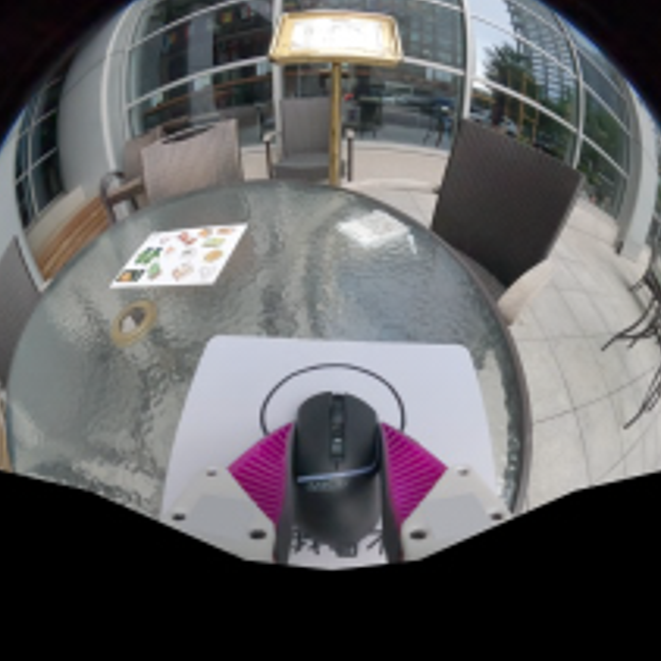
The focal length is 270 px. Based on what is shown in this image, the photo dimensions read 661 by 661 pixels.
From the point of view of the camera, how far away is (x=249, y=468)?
0.341ft

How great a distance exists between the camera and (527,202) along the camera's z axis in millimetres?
633

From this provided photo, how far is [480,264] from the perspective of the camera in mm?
896

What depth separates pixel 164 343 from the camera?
0.264 m

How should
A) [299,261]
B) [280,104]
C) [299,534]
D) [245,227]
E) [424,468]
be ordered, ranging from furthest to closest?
[280,104], [245,227], [299,261], [299,534], [424,468]

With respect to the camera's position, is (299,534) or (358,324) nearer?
(299,534)

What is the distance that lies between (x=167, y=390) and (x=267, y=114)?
9.655 feet

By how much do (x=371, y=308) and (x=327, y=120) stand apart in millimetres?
2290

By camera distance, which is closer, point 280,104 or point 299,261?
point 299,261

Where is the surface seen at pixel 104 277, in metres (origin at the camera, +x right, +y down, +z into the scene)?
(-0.403, -0.090, 0.353)

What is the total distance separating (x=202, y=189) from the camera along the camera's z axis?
56.0cm

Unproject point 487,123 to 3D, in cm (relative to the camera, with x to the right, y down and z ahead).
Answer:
(166.2, -217.2, 186.6)

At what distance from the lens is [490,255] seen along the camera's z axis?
2.760 feet

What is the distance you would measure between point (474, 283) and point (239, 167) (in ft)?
3.889

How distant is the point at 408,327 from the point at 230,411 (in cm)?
19.2

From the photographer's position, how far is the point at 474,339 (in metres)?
0.263

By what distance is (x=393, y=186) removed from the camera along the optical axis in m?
0.816

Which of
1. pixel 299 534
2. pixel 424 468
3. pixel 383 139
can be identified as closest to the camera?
pixel 424 468

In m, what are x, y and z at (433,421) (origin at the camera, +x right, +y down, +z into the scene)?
(0.086, 0.076, 0.209)

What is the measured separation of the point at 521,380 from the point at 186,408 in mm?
326

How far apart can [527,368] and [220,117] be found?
341.0 cm

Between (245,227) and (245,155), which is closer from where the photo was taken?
(245,227)

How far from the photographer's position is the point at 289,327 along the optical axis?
0.278 metres
